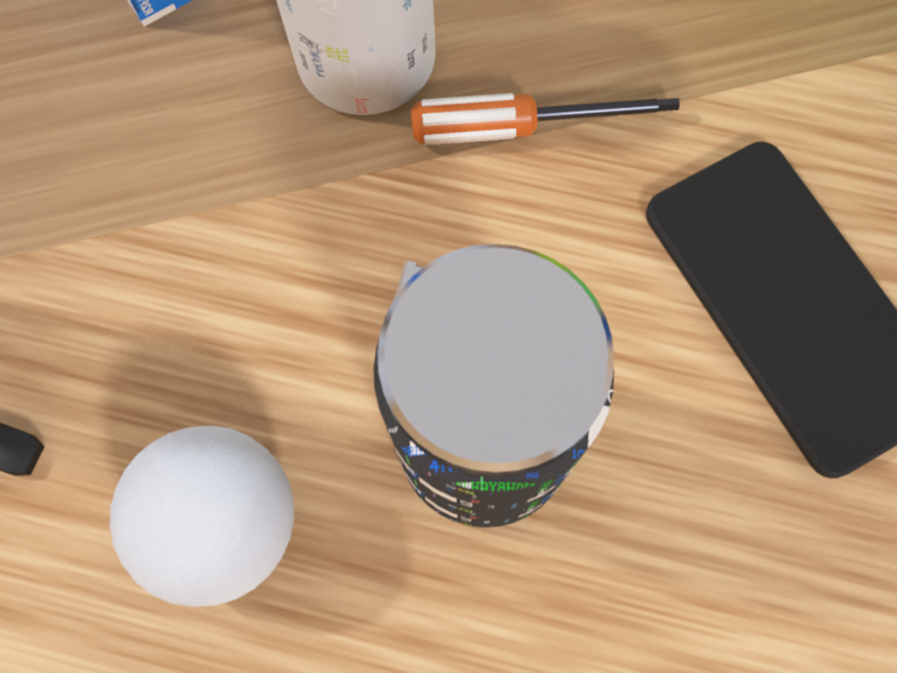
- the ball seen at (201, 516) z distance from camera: 31.7 cm
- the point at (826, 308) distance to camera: 39.6 cm
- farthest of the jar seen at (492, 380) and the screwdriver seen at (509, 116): the screwdriver
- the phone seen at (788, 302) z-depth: 39.7 cm
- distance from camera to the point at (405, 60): 40.0 cm
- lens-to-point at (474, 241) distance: 41.6 cm
